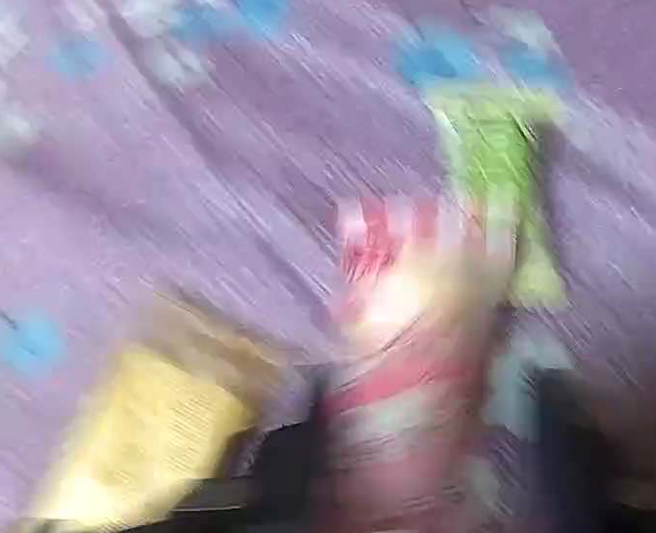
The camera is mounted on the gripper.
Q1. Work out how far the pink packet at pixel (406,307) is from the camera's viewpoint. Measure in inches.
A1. 4.8 inches.

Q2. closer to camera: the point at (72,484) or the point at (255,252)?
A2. The point at (72,484).

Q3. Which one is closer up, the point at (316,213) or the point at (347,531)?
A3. The point at (347,531).

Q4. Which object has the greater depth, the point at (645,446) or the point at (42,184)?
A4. The point at (42,184).

